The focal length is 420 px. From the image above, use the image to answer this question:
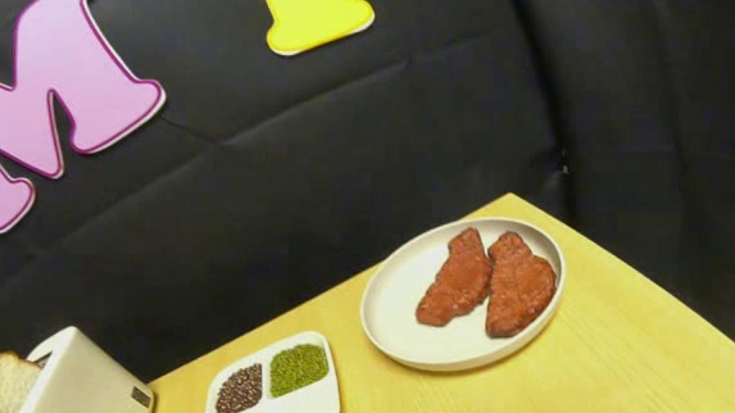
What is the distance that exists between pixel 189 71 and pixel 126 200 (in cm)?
21.5

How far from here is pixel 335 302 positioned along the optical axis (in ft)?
1.526

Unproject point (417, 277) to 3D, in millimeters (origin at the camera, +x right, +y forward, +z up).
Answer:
(54, 431, -85)

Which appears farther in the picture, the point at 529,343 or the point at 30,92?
the point at 30,92

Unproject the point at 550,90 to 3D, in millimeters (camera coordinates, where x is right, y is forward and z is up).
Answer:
(329, 672, 252)

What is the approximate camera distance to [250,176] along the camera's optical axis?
0.552m

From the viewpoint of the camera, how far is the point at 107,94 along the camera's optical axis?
0.452 m

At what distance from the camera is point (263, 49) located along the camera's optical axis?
51.6 cm

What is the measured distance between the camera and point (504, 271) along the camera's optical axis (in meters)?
0.355

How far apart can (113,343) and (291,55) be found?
21.85 inches

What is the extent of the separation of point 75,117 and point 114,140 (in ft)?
0.243

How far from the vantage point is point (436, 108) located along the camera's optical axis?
2.050 ft

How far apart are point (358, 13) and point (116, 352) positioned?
69.3 centimetres

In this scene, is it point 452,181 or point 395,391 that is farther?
point 452,181

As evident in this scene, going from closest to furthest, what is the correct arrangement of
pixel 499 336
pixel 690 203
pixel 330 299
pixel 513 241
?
pixel 499 336 < pixel 513 241 < pixel 330 299 < pixel 690 203

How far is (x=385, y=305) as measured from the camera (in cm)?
40.4

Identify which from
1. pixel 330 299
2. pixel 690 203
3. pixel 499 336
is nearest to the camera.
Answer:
pixel 499 336

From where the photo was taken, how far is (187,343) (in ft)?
1.868

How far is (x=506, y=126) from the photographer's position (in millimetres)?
678

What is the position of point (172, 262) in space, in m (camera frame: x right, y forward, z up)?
(-0.278, 0.536, -0.082)

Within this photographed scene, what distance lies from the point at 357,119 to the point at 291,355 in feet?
1.236

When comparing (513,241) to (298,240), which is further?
(298,240)

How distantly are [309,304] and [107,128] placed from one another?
15.00 inches
